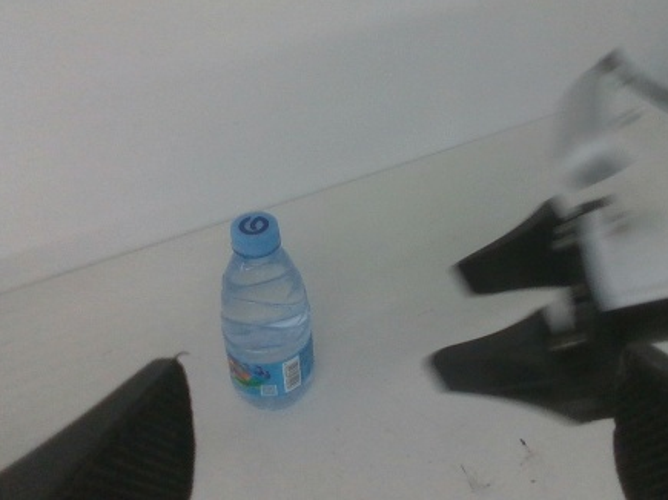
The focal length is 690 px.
**Question:** distance from camera to the bottle at (x=266, y=324) in cm? Just the number.
**Answer:** 47.4

**Question:** Give the lateral move that would center the gripper on the bottle at (x=266, y=324). Report lengths in cm. Just the number. Count right as positive.
**Answer:** -8.2

